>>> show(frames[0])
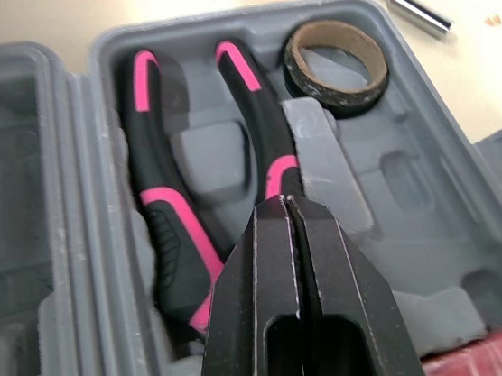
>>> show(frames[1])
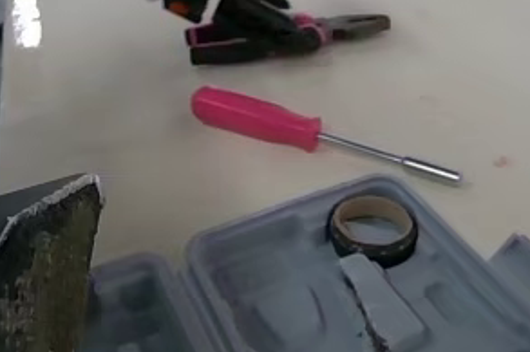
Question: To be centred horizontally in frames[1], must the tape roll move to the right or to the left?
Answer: left

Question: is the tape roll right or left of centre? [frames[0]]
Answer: right

